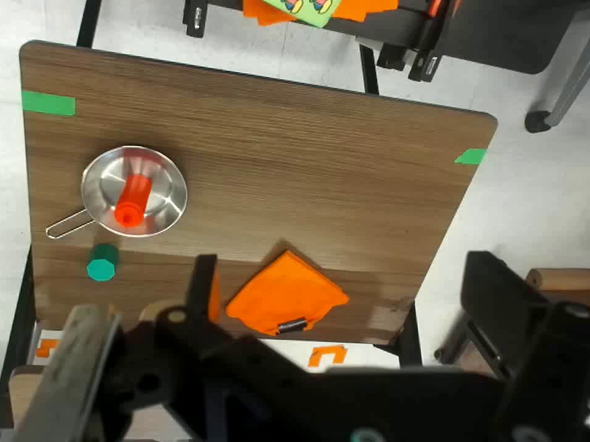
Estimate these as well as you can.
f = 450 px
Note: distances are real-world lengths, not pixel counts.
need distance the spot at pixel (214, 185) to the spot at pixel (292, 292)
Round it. 0.23m
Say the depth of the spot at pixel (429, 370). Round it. 0.10m
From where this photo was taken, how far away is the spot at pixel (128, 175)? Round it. 0.59m
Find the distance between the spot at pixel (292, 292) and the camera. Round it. 0.75m
